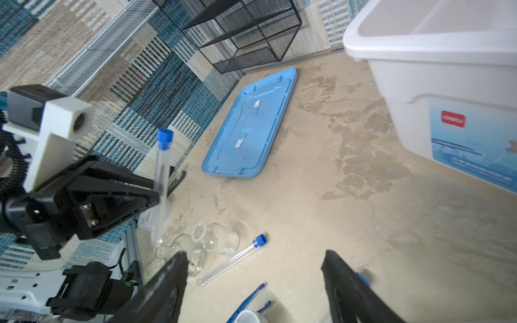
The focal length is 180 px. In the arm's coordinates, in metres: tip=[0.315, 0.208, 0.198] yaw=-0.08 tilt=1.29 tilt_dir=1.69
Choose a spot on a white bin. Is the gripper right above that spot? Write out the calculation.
White bin: at (439, 48)
Spot straight below the gripper: (350, 305)
Offset right in the image ~ 0.128 m
Offset up in the image ~ 0.085 m
Image right, in the arm's axes = (cos(yaw), sin(yaw)) = (cos(-0.08), sin(-0.08)) = (0.997, -0.080)
Image up, in the arm's axes = (-sin(yaw), cos(yaw)) = (0.080, 0.997)
Move = offset right * image right + offset up * image up = 0.128 * (0.997, -0.080) + 0.085 * (0.080, 0.997) = (0.134, 0.075) m
Target = tip + move = (0.315, 0.208) + (0.134, 0.075) = (0.449, 0.283) m
Distance to move = sqrt(0.134**2 + 0.075**2) = 0.154 m
Lined up (within 0.02 m)? 0.154 >= 0.02, so no
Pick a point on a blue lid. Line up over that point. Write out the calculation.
Blue lid: at (261, 240)
Spot straight below the gripper: (350, 305)
Offset right in the image ~ -0.107 m
Offset up in the image ~ 0.088 m
Image right, in the arm's axes = (cos(yaw), sin(yaw)) = (cos(-0.08), sin(-0.08)) = (0.997, -0.080)
Image up, in the arm's axes = (-sin(yaw), cos(yaw)) = (0.080, 0.997)
Move = offset right * image right + offset up * image up = -0.107 * (0.997, -0.080) + 0.088 * (0.080, 0.997) = (-0.100, 0.096) m
Target = tip + move = (0.315, 0.208) + (-0.100, 0.096) = (0.215, 0.304) m
Distance to move = sqrt((-0.100)**2 + 0.096**2) = 0.139 m
Already lined up (within 0.02 m)? 0.139 >= 0.02, so no
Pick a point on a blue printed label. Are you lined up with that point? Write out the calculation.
Blue printed label: at (469, 133)
Spot straight below the gripper: (350, 305)
Offset right in the image ~ 0.150 m
Offset up in the image ~ 0.085 m
Image right, in the arm's axes = (cos(yaw), sin(yaw)) = (cos(-0.08), sin(-0.08)) = (0.997, -0.080)
Image up, in the arm's axes = (-sin(yaw), cos(yaw)) = (0.080, 0.997)
Move = offset right * image right + offset up * image up = 0.150 * (0.997, -0.080) + 0.085 * (0.080, 0.997) = (0.156, 0.073) m
Target = tip + move = (0.315, 0.208) + (0.156, 0.073) = (0.471, 0.281) m
Distance to move = sqrt(0.156**2 + 0.073**2) = 0.172 m
Lined up (within 0.02 m)? 0.172 >= 0.02, so no
